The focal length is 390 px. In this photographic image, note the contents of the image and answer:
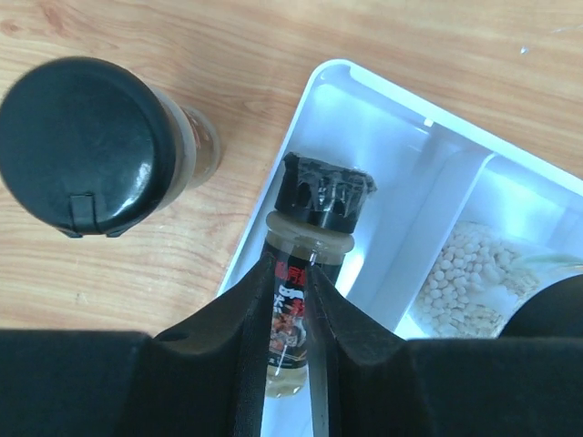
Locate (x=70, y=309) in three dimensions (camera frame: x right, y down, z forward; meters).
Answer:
(-0.115, 0.047, 0.202)

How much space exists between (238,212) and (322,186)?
0.058 m

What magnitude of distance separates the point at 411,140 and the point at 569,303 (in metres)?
0.109

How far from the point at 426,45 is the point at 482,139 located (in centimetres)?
6.2

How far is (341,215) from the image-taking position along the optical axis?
16.0 centimetres

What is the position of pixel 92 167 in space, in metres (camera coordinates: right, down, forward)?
(-0.045, -0.011, 0.088)

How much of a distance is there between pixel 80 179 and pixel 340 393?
72mm

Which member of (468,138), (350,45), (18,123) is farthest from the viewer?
(350,45)

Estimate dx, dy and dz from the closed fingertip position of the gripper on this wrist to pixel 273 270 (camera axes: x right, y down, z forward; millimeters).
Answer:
(-5, 0, -1)

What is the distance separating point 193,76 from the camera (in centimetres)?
18.6

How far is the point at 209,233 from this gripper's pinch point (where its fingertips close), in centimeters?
6.5

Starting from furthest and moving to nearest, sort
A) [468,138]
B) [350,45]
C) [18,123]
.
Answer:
[350,45] → [468,138] → [18,123]

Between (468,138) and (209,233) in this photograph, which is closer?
(468,138)

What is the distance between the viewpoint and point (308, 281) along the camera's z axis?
127 mm

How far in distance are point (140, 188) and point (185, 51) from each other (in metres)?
0.119

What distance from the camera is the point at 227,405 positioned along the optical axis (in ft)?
0.178

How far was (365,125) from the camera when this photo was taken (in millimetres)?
192

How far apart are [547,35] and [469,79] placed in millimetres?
43

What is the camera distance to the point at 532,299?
114 mm

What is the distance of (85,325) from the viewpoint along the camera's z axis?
204mm

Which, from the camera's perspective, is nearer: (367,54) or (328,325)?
(328,325)

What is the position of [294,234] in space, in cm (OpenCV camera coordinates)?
(0.1, 0.6, 15.7)

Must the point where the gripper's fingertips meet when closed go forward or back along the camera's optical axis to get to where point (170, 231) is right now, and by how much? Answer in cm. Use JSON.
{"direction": "forward", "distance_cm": 4.9}

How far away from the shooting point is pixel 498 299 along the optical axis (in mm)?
128

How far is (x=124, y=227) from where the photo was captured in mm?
94

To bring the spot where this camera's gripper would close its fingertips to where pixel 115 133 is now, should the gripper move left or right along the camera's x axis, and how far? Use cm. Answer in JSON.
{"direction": "left", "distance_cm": 3.7}

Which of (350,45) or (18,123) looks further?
(350,45)
